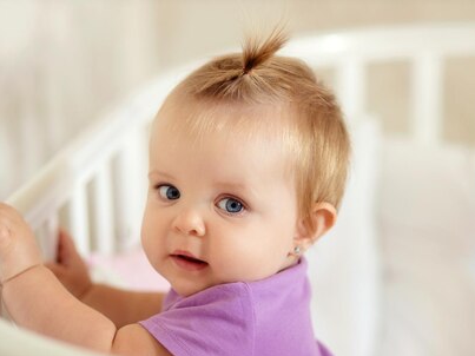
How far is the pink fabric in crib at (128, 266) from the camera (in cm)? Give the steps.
Edges: (91, 275), (165, 280)
Physical size ≈ 5.7 cm
Size in pixels = √((165 − 91)² + (280 − 275)²) = 74 px
Focal length ≈ 1760 px
Distance = focal length × physical size ÷ size in pixels = 1760 × 5.7 ÷ 74 = 135.6 cm
